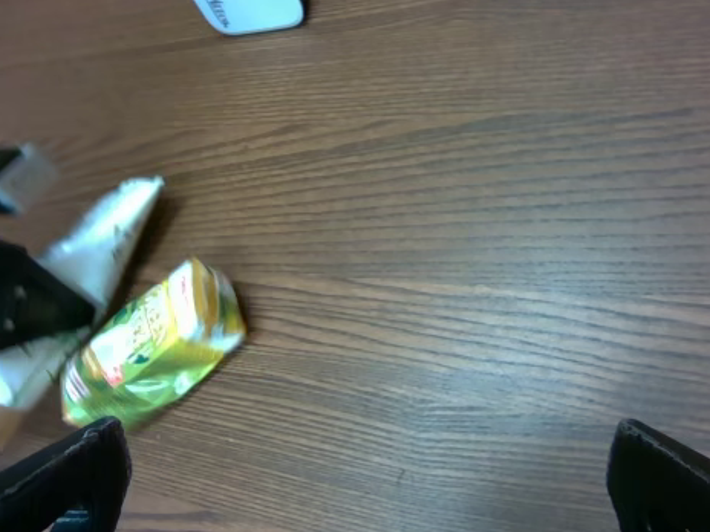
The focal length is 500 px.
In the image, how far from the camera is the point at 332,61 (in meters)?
0.396

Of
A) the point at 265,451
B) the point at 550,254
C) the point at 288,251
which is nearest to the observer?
the point at 550,254

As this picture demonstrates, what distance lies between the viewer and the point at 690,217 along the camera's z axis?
0.283m

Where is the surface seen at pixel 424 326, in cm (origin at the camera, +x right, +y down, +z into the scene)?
(4.4, 3.8, 31.5)

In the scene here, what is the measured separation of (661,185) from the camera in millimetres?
292

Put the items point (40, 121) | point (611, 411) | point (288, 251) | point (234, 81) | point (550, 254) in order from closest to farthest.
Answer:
point (611, 411) → point (550, 254) → point (288, 251) → point (234, 81) → point (40, 121)

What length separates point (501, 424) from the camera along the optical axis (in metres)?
0.286

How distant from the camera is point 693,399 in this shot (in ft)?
0.850

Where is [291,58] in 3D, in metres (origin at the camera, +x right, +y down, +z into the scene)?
(-0.052, -0.172, 0.410)

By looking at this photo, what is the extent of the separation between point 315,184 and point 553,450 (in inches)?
9.27

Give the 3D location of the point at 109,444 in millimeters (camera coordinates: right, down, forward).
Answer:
(-44, 32, 90)

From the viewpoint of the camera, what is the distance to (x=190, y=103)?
0.433 meters

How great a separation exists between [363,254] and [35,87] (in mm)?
409

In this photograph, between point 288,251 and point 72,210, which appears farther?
point 72,210

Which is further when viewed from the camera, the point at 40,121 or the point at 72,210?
the point at 40,121

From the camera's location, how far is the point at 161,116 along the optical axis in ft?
1.445

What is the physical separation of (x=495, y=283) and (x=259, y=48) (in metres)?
0.285

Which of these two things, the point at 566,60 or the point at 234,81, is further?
the point at 234,81

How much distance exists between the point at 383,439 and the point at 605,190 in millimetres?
206

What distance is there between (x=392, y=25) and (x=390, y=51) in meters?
0.024

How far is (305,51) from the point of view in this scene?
40.8 cm

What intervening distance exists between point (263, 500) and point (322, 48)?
341 mm

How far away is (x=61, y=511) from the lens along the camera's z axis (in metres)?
0.077
